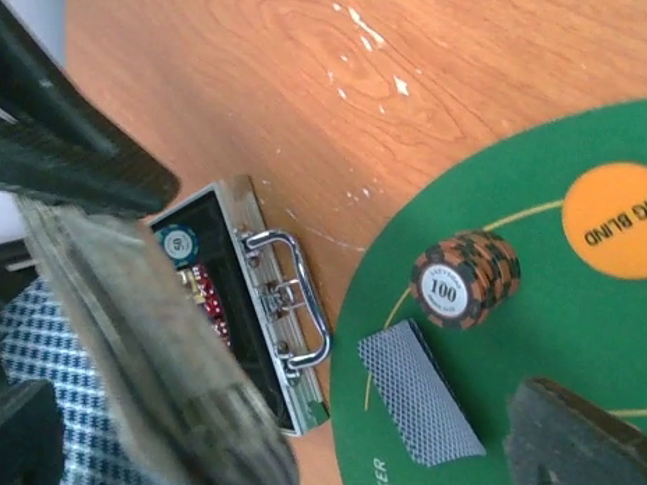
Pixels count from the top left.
Question: Say the depth of point [144, 142].
Answer: Around 56.1 cm

Question: please estimate depth for point [64, 431]
Answer: Around 10.1 cm

Question: From point [66, 271], how far is point [502, 342]?
Answer: Around 25.3 cm

Question: Less than 20 cm from the camera: is that where point [66, 271] is? Answer yes or no.
Answer: Yes

Question: Depth estimate for point [502, 342], please.
Answer: Around 29.9 cm

Question: What's the spatial distance between point [16, 234] and point [144, 142]?
Answer: Around 45.9 cm

Question: Determine whether point [170, 285] or point [16, 234] is closer to the camera.
Answer: Point [170, 285]

